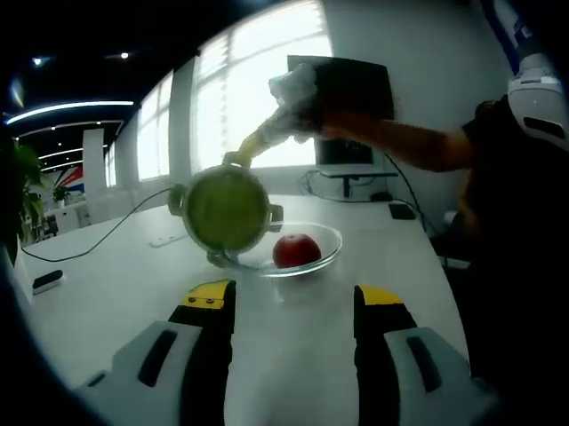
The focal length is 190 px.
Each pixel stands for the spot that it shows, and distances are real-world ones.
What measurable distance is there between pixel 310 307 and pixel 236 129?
1.895 metres

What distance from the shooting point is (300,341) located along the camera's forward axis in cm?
14.9

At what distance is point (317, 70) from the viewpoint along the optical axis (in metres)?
0.842

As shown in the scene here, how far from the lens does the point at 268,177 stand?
1664 mm

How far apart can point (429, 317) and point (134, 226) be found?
0.837 m

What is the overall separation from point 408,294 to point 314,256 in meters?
0.145

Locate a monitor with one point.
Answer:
[347,146]

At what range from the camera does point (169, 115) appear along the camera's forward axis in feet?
7.666

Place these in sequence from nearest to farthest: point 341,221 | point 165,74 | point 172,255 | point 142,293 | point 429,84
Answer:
point 142,293, point 172,255, point 341,221, point 429,84, point 165,74

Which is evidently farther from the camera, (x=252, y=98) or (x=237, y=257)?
(x=252, y=98)

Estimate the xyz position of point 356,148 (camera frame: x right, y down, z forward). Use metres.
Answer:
(0.386, -0.348, 1.034)

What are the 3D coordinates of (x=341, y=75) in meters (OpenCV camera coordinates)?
(0.292, -0.756, 0.861)

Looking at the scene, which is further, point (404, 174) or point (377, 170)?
point (404, 174)

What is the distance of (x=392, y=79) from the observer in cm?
96.2

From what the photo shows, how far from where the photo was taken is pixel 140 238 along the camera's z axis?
41.1 centimetres

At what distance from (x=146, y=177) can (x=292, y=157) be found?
3276 mm

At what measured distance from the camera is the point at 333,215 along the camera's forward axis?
0.604 m

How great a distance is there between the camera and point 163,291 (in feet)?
0.688
